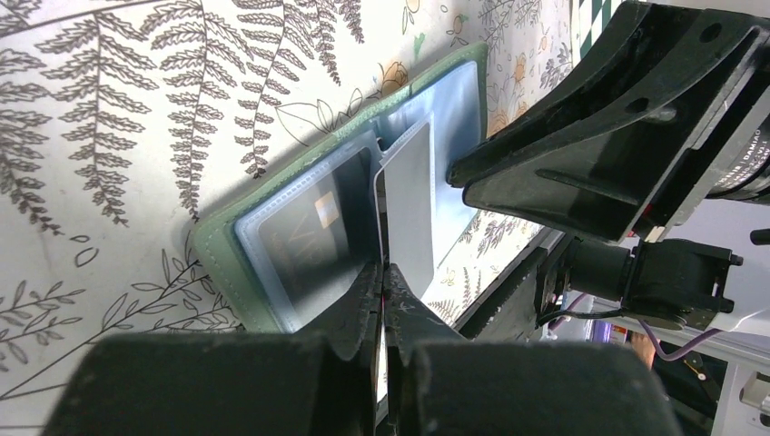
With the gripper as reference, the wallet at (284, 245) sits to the left.
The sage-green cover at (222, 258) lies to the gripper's left.
